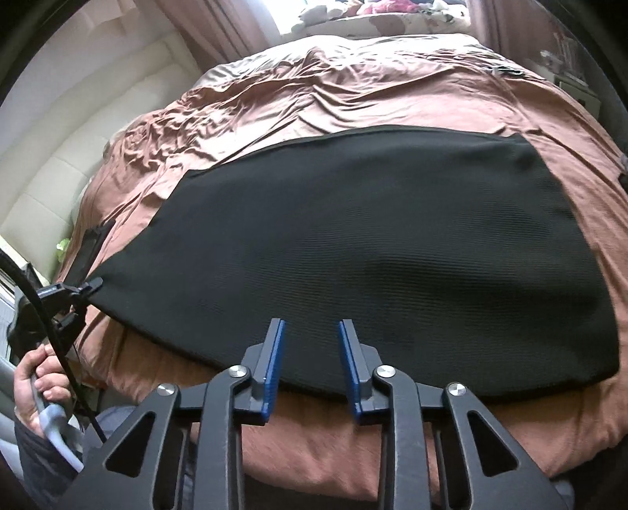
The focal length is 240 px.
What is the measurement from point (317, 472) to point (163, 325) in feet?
0.62

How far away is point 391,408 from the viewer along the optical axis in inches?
2.44

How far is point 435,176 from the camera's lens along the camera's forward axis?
0.21m

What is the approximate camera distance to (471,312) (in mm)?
139

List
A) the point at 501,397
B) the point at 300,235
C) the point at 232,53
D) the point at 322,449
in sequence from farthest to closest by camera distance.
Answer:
1. the point at 232,53
2. the point at 300,235
3. the point at 322,449
4. the point at 501,397

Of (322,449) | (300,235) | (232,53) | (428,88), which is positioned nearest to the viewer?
(322,449)

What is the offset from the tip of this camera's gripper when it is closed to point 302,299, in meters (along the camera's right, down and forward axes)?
(-0.007, -0.009, 0.060)

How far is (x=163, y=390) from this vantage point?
2.55 inches

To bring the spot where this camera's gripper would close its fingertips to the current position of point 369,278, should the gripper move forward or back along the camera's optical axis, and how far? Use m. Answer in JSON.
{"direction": "forward", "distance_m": 0.048}

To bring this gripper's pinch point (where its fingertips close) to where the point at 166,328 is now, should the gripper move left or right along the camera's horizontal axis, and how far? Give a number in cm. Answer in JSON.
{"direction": "left", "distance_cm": 13.7}

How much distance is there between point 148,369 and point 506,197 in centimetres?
41.8

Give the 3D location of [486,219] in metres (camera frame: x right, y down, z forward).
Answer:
(0.143, -0.036, 0.165)

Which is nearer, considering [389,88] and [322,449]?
[322,449]

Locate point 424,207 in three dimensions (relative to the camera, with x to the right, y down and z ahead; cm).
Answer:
(9.6, -4.7, 19.3)

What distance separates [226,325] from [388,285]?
5.18 inches

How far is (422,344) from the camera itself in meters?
0.14

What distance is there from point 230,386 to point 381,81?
0.59 metres

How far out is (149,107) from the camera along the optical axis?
41.29 inches

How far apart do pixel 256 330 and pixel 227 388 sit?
0.12m

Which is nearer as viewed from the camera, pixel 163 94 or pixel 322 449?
pixel 322 449

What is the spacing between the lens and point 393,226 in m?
0.19

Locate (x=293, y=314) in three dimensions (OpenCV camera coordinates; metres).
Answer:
(-0.012, 0.038, 0.185)

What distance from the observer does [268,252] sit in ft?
0.74

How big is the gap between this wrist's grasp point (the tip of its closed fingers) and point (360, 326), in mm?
49

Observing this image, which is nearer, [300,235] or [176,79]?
[300,235]

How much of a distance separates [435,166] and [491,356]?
0.18 m

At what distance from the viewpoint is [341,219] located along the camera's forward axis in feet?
0.70
